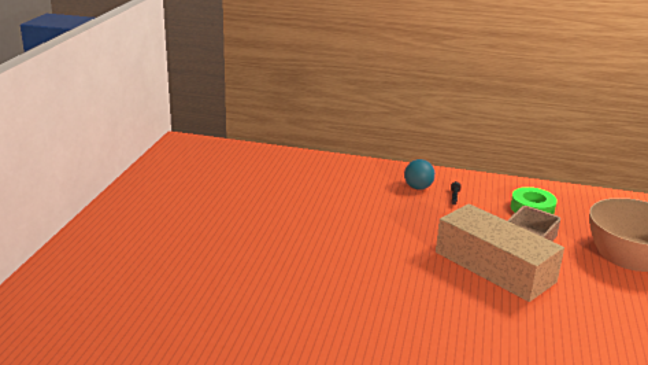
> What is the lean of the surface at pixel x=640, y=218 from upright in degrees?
20°
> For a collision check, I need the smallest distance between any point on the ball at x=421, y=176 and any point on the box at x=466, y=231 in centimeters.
11.5 cm
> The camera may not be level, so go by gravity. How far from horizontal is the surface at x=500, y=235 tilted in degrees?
0°
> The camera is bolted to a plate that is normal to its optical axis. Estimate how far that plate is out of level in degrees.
62°
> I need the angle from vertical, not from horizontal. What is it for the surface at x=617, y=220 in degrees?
24°
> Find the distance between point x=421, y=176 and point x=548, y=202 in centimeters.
17.4 cm
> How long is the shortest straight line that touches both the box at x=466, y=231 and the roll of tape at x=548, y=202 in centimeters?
10.3 cm
